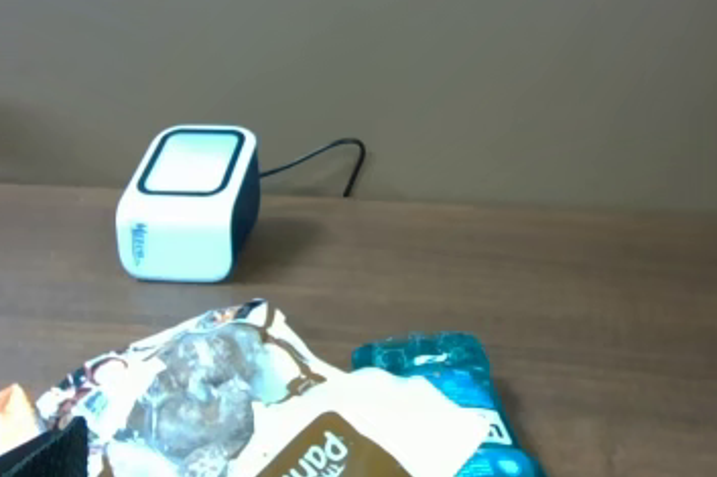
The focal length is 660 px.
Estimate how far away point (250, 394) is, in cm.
34.0
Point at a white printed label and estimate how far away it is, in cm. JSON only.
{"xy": [496, 437], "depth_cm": 30.4}
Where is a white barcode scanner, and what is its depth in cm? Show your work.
Pixel: (189, 203)
Endpoints: (118, 203), (258, 203)
Size in the image = 258 - 118 = 140 px
Physical size: about 10.5 cm
Distance from the camera = focal length * physical size / size in the image = 660 * 10.5 / 140 = 49.5 cm
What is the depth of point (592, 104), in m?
0.574
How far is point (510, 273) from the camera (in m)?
0.510
